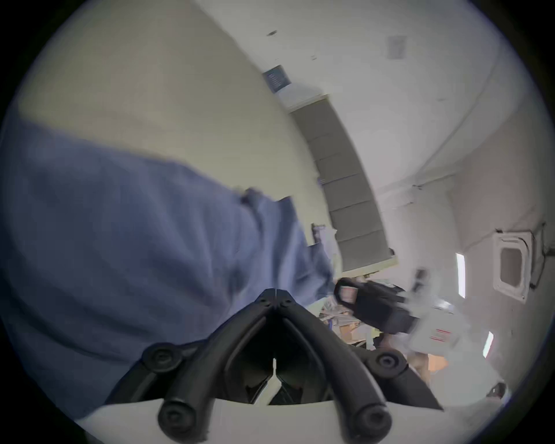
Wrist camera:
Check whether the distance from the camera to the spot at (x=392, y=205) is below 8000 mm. yes
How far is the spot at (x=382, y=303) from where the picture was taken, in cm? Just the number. 15.1
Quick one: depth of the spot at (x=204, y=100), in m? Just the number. 0.163
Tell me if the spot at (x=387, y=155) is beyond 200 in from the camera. no
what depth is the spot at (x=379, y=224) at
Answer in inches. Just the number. 29.0
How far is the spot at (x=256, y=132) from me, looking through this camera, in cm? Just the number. 30.6
